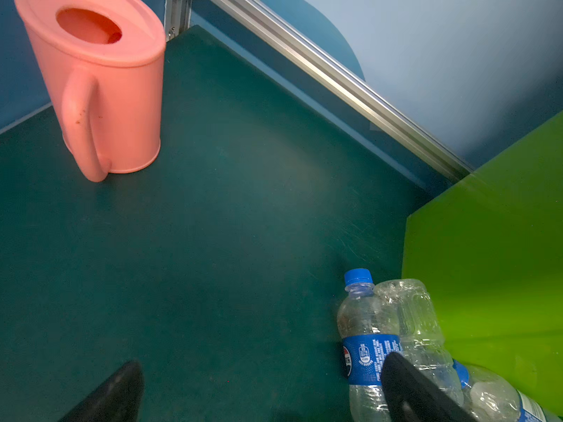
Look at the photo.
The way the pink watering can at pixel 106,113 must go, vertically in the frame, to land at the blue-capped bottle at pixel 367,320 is down.
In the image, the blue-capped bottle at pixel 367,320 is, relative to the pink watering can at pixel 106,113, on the right.
